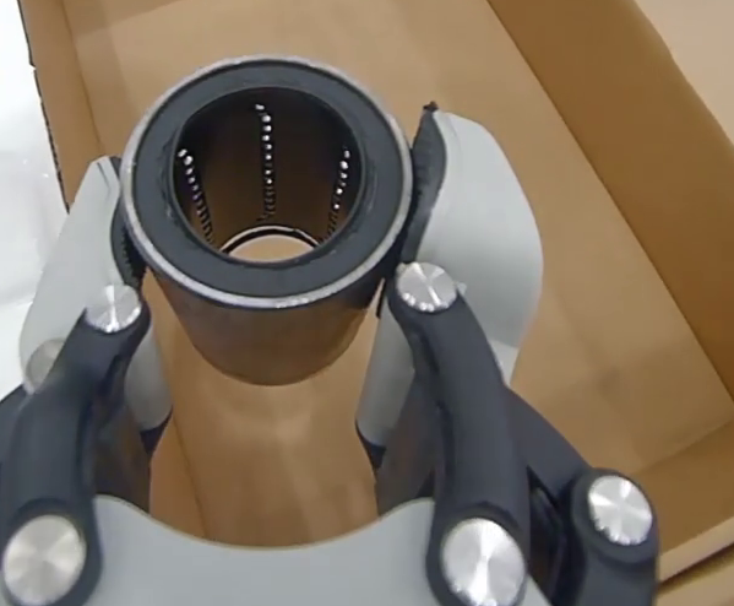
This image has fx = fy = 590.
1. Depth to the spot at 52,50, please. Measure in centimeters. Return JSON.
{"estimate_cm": 21.1}
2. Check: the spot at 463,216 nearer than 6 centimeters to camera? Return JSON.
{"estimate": false}
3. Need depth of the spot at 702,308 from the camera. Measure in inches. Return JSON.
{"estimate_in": 9.4}
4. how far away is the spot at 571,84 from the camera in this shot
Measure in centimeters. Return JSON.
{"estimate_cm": 24.7}
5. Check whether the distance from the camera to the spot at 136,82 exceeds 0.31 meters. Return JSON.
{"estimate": false}
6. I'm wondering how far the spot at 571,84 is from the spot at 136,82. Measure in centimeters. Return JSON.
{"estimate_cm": 19.6}
